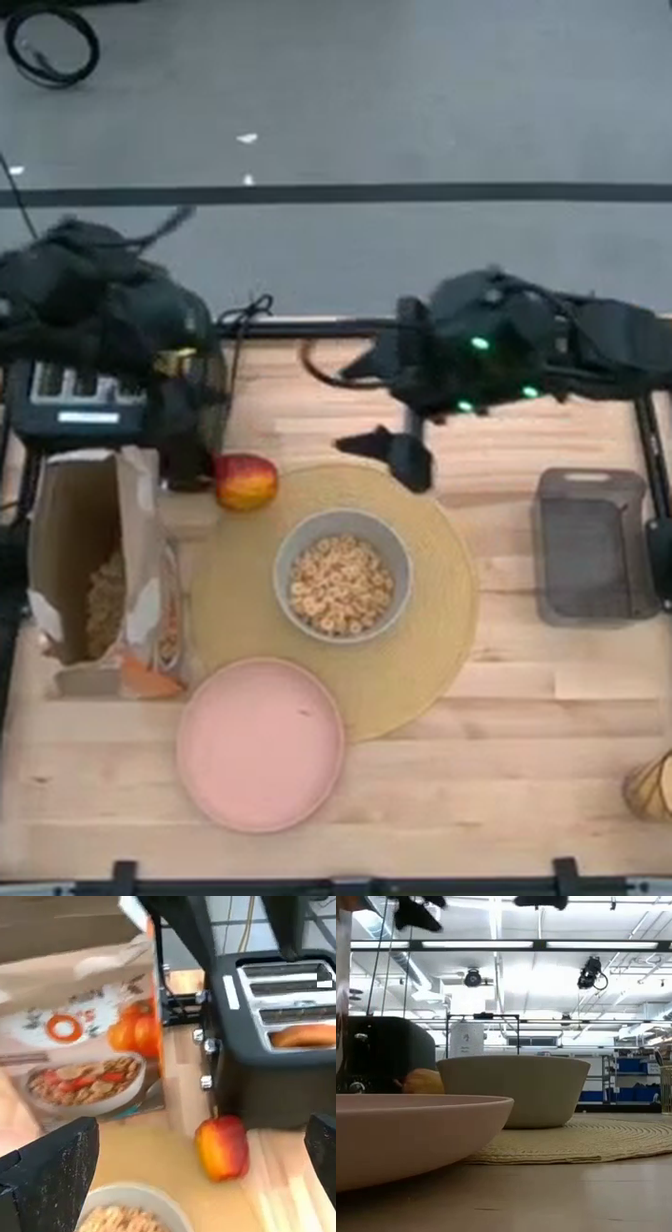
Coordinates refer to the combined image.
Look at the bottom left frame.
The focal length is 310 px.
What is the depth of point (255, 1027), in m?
0.396
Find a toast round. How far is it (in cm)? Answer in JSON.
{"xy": [309, 1038], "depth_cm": 38.1}
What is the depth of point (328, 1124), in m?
0.097
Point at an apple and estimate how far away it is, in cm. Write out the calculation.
Pixel: (223, 1145)
Opposite edges: (216, 1117), (228, 1179)
Apparent span = √((228 − 216)² + (1179 − 1117)²) = 63 px
True span ≈ 8.2 cm
Depth = focal length × true span ÷ apparent span = 310 × 8.2 ÷ 63 = 40.3 cm
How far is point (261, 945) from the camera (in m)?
2.101
